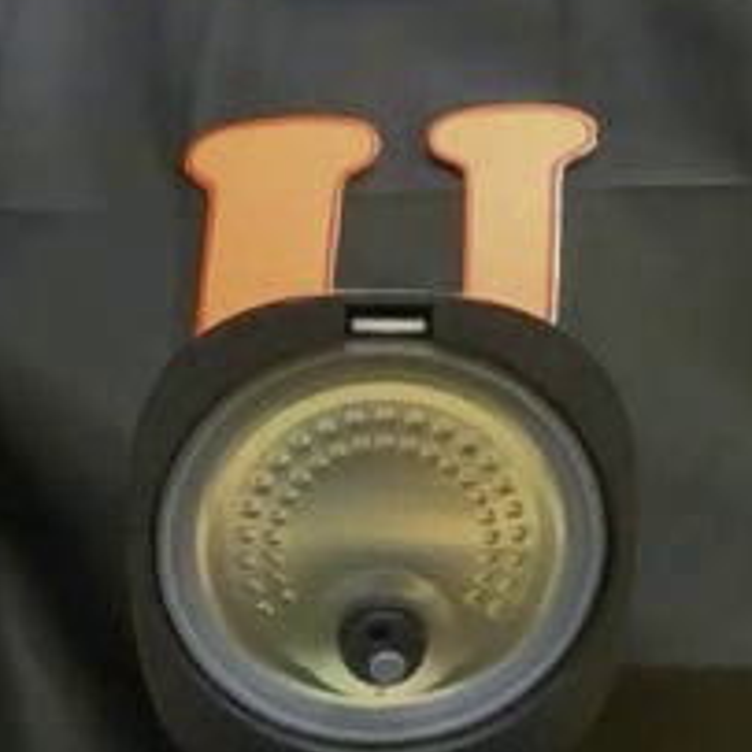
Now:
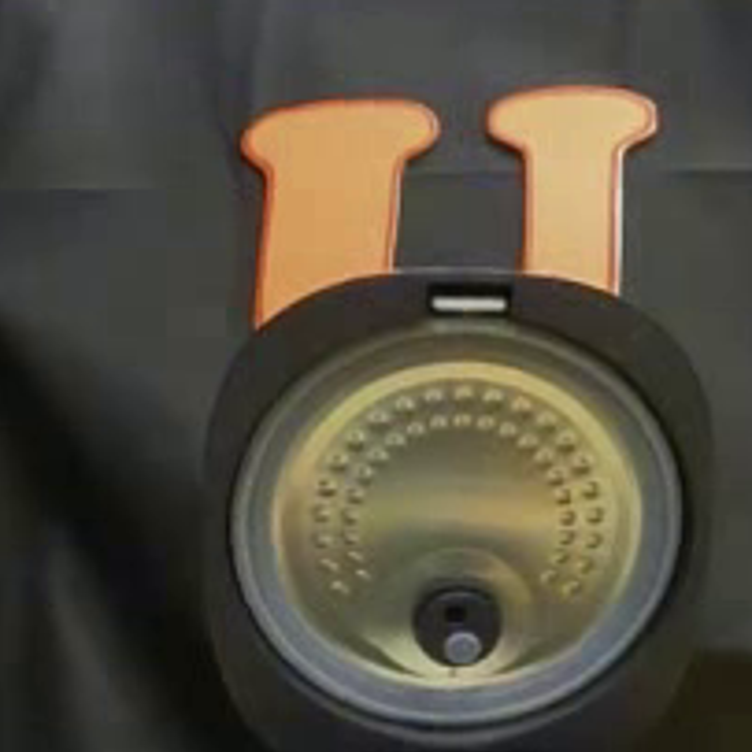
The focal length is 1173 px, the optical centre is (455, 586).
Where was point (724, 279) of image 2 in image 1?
[664, 295]
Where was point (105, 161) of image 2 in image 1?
[49, 179]
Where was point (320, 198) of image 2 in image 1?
[261, 215]
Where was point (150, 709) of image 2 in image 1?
[95, 727]
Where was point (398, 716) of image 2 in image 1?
[324, 736]
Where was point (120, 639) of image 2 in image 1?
[64, 656]
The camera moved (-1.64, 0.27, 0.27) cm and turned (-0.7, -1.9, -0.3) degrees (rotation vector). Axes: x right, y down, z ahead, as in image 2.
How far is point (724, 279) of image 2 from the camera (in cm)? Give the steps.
Match in image 1: (664, 295)
Lens distortion: too large to triangulate
Estimated depth ~ 75.8 cm
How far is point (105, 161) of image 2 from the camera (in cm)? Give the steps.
Match in image 1: (49, 179)
Lens distortion: too large to triangulate
Estimated depth ~ 86.0 cm
